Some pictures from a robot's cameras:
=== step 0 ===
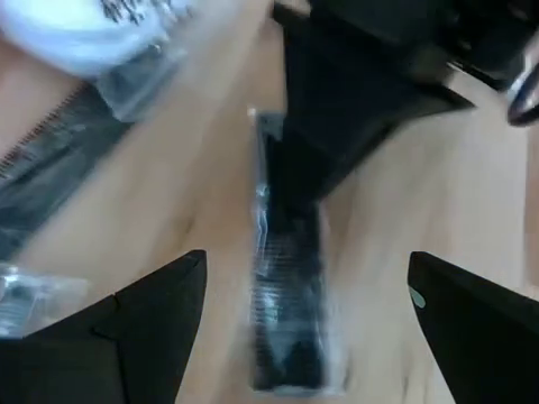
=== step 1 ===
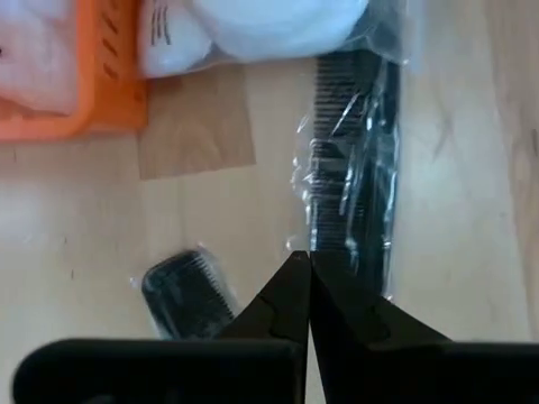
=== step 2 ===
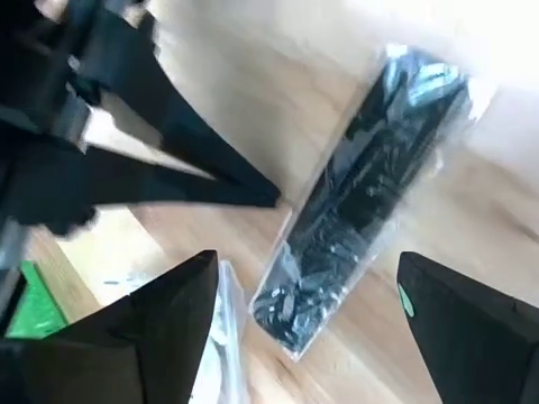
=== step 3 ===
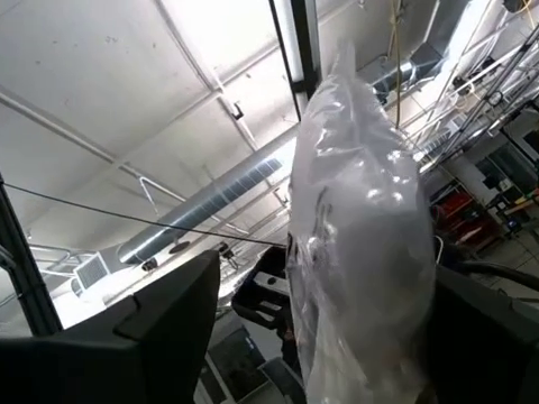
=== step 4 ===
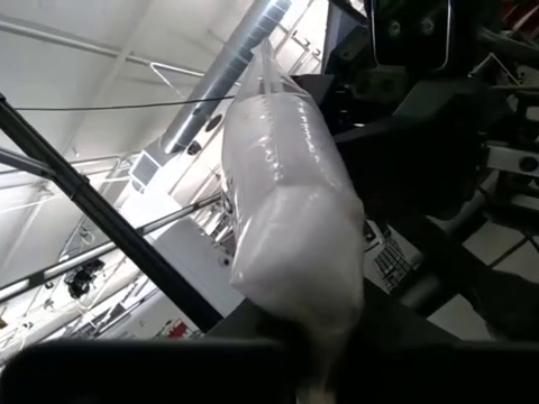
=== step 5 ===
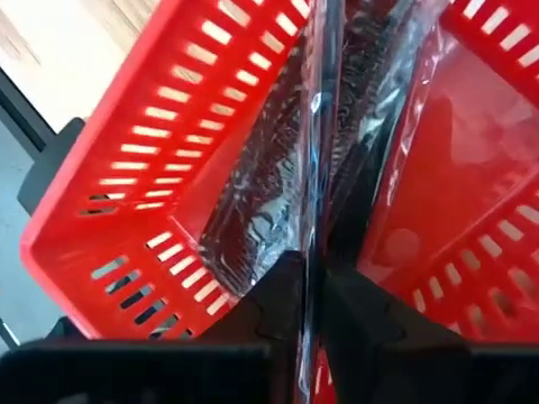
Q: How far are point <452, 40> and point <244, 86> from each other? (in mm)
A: roughly 68mm
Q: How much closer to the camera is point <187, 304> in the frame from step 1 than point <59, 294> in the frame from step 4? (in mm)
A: 4699mm
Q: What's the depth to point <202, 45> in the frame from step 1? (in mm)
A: roughly 121mm
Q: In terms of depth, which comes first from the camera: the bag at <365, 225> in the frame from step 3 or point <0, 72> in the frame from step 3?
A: the bag at <365, 225> in the frame from step 3
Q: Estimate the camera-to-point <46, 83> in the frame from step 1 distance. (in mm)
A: roughly 101mm
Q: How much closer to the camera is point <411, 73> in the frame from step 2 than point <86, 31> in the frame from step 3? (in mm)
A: 1894mm
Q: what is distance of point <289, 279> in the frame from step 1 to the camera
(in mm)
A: roughly 83mm
